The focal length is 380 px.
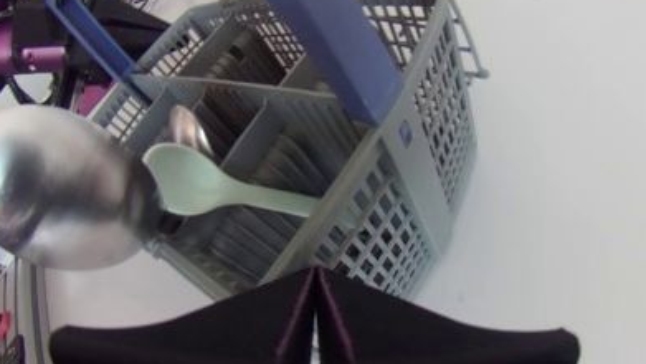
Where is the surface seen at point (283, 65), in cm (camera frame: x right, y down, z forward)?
(-2.7, -8.0, 24.8)

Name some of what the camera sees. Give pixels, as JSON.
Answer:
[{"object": "metal spoon", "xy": [55, 204]}, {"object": "green spoon", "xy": [212, 182]}]

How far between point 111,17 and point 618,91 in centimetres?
38.5

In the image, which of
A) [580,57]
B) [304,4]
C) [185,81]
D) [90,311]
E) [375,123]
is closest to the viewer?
[304,4]

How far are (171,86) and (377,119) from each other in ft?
0.479

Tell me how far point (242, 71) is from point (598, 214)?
0.241 metres

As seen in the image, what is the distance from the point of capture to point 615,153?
178 millimetres

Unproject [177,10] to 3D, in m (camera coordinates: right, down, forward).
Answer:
(-0.314, -0.369, 0.708)

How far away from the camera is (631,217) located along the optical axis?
0.512ft

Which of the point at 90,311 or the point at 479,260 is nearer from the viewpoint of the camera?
the point at 479,260

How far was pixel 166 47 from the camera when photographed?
10.25 inches

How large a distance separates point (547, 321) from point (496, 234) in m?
0.058

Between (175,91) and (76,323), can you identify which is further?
(76,323)

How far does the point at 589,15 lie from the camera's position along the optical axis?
237mm

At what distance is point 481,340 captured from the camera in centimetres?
4.9

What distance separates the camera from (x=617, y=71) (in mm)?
201

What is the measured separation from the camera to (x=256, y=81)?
0.249m

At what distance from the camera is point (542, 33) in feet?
0.822
